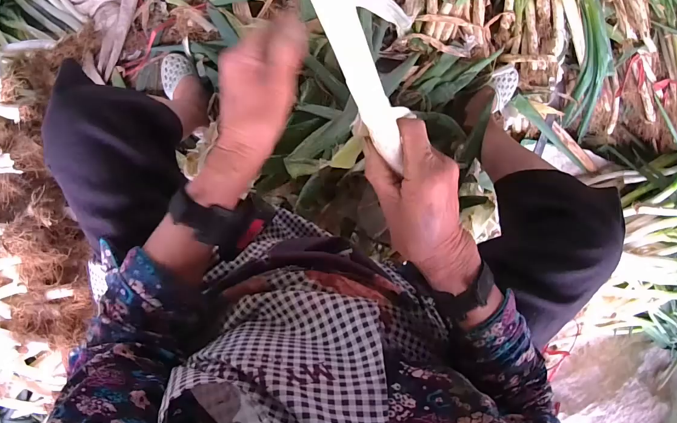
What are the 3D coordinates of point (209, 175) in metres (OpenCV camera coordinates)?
(-0.105, -0.029, 0.291)

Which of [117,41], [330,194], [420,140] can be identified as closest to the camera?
[420,140]

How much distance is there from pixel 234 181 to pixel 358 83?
0.128m

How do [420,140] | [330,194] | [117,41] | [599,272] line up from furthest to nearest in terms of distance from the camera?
1. [117,41]
2. [330,194]
3. [599,272]
4. [420,140]

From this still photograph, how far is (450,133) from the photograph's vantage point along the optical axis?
699 mm

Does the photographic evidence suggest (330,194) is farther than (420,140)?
Yes

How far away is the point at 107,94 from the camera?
0.351 metres

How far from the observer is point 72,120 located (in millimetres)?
326

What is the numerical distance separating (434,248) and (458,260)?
28mm

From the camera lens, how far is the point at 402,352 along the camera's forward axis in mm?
331

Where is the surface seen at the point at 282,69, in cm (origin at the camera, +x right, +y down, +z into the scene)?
(-4.5, -11.7, 28.9)

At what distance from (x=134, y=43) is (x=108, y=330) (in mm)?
781

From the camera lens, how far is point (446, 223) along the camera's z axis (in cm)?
30.1

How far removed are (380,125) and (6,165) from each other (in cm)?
63.2

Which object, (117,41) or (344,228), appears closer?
(344,228)

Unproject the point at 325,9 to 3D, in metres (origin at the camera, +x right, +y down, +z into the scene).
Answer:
(-0.005, -0.131, 0.217)

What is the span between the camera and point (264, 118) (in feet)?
0.947

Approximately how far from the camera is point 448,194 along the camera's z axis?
0.289m

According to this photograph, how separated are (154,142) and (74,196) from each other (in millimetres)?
120

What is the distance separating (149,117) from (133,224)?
0.130m

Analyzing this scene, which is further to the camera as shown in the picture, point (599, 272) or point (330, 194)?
point (330, 194)

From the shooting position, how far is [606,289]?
0.728 m

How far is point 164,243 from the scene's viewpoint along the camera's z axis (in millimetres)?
292
